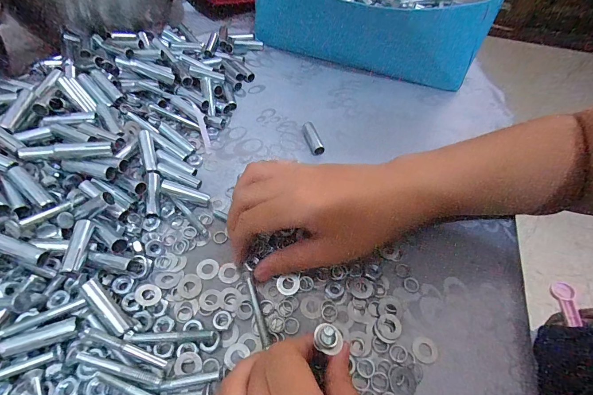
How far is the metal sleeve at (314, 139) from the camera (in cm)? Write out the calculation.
Endpoints: (305, 122), (319, 155)
Real span ~ 3.7 cm
Apparent span = sqrt((319 - 305)**2 + (155 - 122)**2) = 36 px
Focal length ~ 320 px
Depth = focal length * real span / apparent span = 320 * 3.7 / 36 = 32.9 cm
